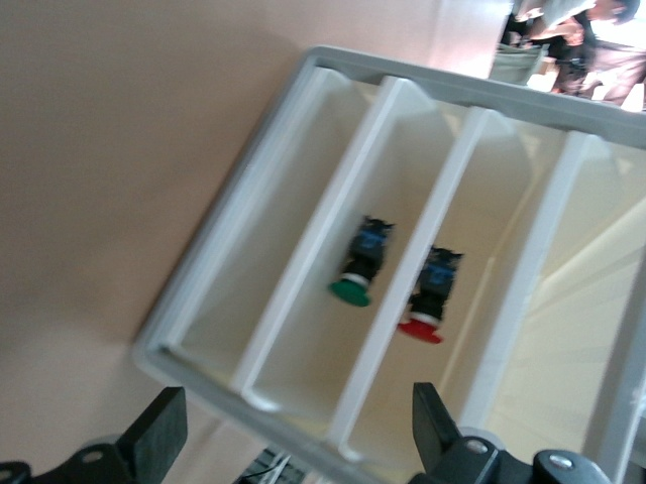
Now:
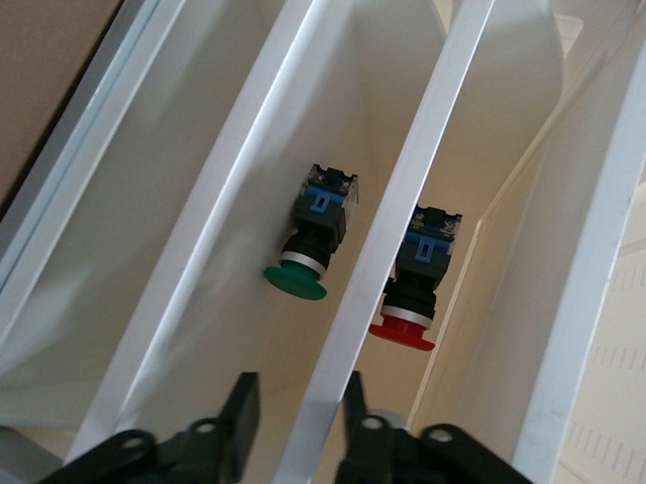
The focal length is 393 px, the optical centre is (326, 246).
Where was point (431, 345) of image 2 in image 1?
[441, 339]
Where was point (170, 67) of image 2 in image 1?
[286, 157]
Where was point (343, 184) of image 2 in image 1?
[383, 229]
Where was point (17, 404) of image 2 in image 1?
[192, 351]
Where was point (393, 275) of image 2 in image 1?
[417, 292]
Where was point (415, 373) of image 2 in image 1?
[434, 378]
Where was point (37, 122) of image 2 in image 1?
[215, 190]
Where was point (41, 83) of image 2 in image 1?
[221, 169]
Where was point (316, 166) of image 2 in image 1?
[366, 217]
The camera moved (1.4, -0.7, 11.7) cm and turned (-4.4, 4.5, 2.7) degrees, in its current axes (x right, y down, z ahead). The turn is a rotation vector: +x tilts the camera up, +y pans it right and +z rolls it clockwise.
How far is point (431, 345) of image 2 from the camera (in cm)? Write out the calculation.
In image 1: (441, 339)
Lens distortion: small
Without the rotation = (441, 339) rotated by (4.4, -4.5, -2.7) degrees = (410, 302)
Shift in y = 302 - 345 = -43 px
Pixels from centre = 302 - 246 = 56 px
Depth = (focal length × move down - pixels from centre × move ahead) / shift = (393 × (-0.7) - 56 × 11.7) / (-43) = (-275.1 - 655.2) / (-43) = -930.3 / (-43) = 21.6 cm
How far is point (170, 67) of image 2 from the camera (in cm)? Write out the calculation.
In image 1: (286, 157)
Lens distortion: small
Without the rotation = (286, 157) rotated by (4.4, -4.5, -2.7) degrees = (248, 126)
Shift in x = 248 - 170 = 78 px
Pixels from centre = 248 - 326 = -78 px
Depth = (focal length × move right - pixels from centre × move ahead) / shift = (393 × 1.4 - (-78) × 11.7) / 78 = (550.2 - (-912.6)) / 78 = 1462.8 / 78 = 18.8 cm
